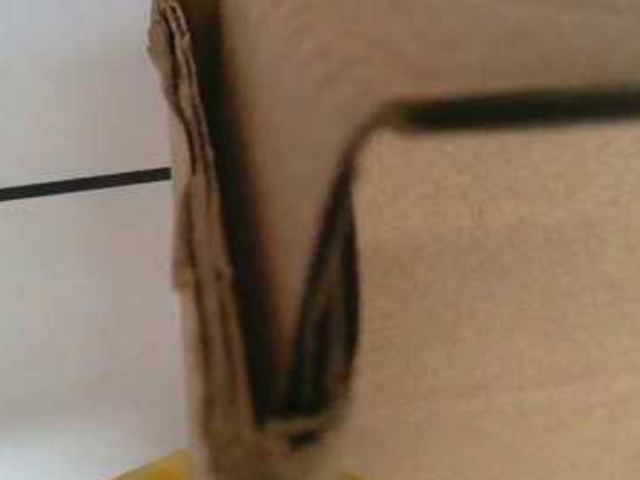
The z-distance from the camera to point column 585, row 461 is 18.5cm.
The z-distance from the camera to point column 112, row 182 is 19.3cm.
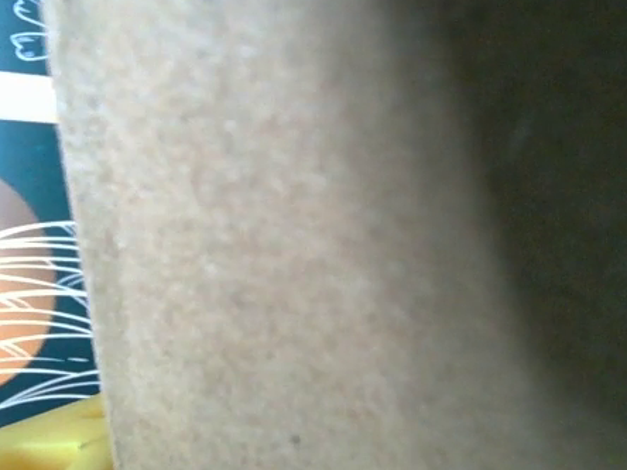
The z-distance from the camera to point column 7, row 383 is 54.1cm.
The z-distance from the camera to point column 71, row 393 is 55.7cm.
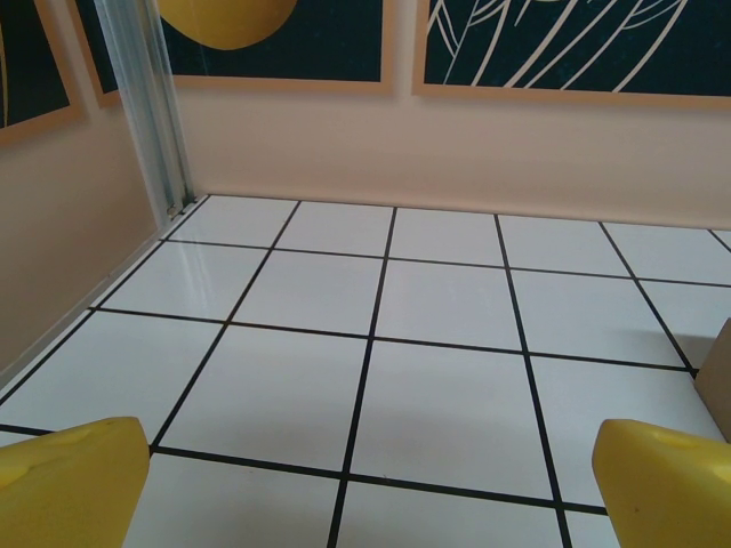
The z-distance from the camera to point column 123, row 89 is 42.7cm.
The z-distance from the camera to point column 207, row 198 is 48.2cm.
